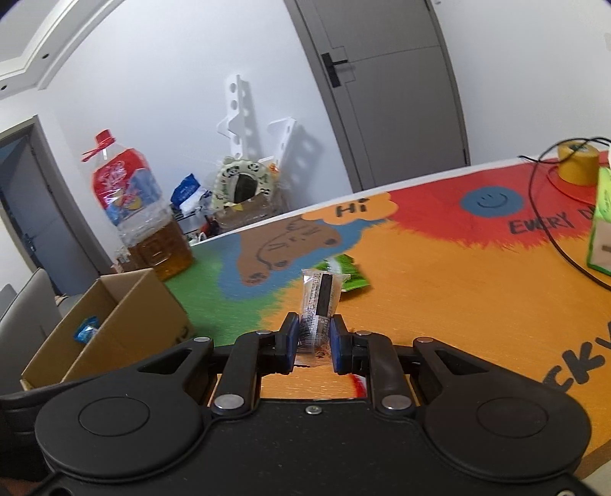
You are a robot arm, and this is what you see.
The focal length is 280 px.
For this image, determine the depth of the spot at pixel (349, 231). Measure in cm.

39.6 centimeters

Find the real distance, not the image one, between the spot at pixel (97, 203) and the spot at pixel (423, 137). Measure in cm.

288.6 centimeters

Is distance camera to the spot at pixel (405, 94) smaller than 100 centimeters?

no

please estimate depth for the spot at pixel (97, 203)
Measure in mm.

2169 millimeters

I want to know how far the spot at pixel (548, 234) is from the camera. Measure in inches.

9.1 inches

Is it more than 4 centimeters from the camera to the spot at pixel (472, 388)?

yes

